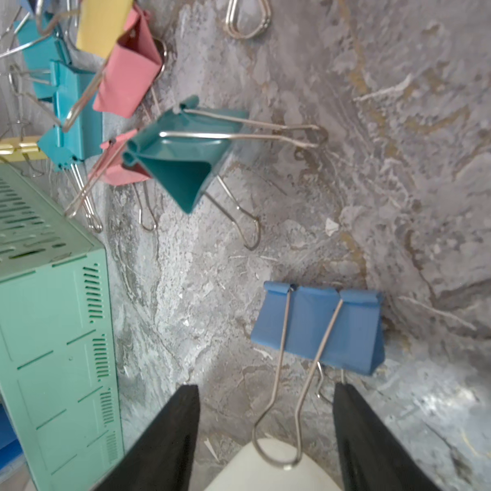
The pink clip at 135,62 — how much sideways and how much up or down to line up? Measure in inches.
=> Left: 2.5 in, up: 4.0 in
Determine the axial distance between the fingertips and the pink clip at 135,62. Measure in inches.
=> Approximately 3.5 in
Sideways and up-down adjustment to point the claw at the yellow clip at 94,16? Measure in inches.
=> Left: 3.6 in, up: 4.8 in
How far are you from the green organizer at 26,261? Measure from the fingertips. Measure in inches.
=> Approximately 8.8 in
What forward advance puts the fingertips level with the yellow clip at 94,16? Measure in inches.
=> Approximately 4.4 in
